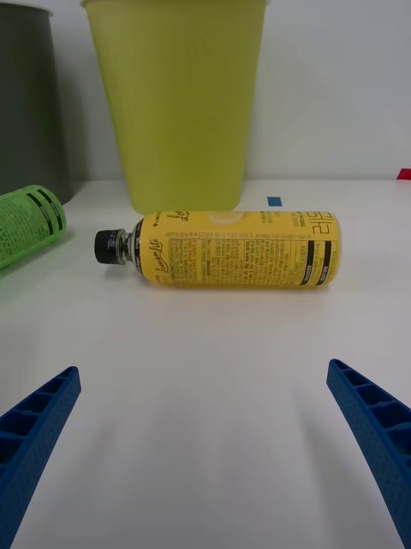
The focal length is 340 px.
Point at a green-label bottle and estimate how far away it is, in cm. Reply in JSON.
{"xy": [26, 221], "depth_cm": 32.8}
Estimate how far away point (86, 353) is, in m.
0.238
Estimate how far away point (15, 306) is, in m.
0.286
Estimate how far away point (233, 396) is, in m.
0.207
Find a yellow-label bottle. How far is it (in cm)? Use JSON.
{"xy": [181, 249], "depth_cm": 27.0}
